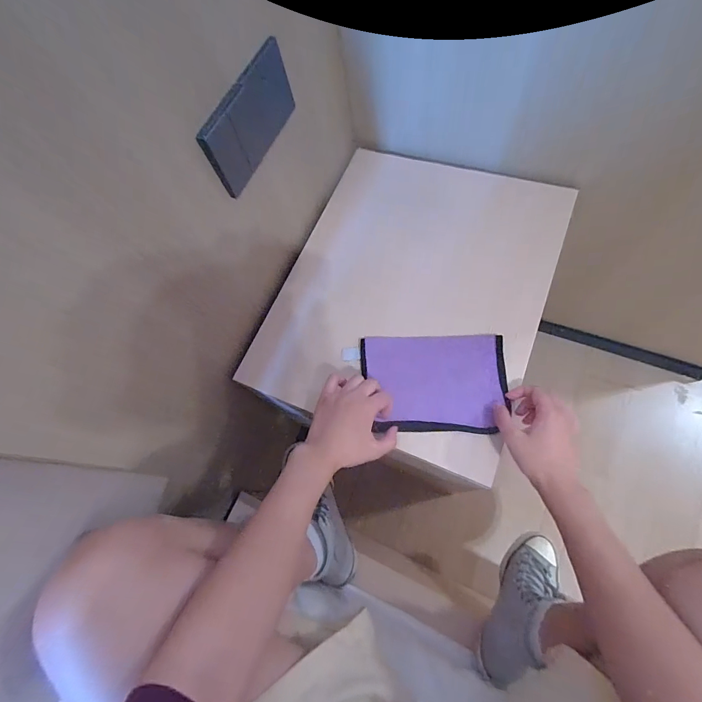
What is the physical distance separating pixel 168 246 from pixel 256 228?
159 mm

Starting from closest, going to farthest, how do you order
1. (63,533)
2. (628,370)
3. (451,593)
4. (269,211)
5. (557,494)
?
(63,533) → (557,494) → (269,211) → (451,593) → (628,370)

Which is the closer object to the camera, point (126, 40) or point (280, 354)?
point (126, 40)

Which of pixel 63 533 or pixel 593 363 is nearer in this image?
pixel 63 533

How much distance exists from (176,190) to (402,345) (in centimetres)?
34.3

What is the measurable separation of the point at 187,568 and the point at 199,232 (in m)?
0.341

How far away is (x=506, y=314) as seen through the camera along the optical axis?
0.562 m

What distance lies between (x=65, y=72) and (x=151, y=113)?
0.086m

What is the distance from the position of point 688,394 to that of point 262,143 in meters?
1.159

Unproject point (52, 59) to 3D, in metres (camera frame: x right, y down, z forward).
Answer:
(-0.189, -0.184, 0.236)

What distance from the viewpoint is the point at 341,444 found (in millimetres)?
436

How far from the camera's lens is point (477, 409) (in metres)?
0.510

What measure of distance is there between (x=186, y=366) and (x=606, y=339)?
3.497 feet

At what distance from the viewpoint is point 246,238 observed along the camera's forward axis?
1.671ft

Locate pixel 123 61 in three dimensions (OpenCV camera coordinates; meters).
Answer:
(-0.178, -0.227, 0.292)

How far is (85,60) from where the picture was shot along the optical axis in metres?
0.261

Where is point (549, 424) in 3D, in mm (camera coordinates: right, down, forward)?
(231, 85, 433)

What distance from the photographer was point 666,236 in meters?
0.860

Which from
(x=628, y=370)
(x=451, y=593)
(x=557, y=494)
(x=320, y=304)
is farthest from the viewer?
(x=628, y=370)

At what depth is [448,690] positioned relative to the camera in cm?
46.2

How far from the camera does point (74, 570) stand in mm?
276

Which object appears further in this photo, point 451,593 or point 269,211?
point 451,593

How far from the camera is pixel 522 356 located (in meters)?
0.526
